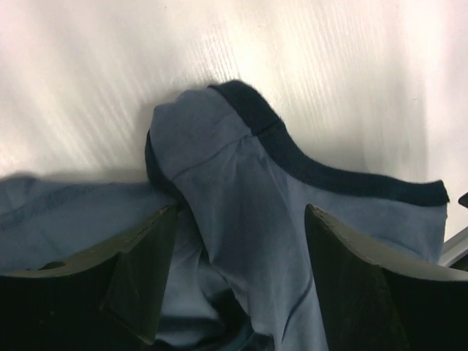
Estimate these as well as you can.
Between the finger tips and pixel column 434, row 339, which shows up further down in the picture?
In the picture, pixel column 434, row 339 appears further down.
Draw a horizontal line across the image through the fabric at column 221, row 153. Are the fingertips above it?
No.
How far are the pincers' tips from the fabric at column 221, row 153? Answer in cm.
Estimated at 3.3 cm.
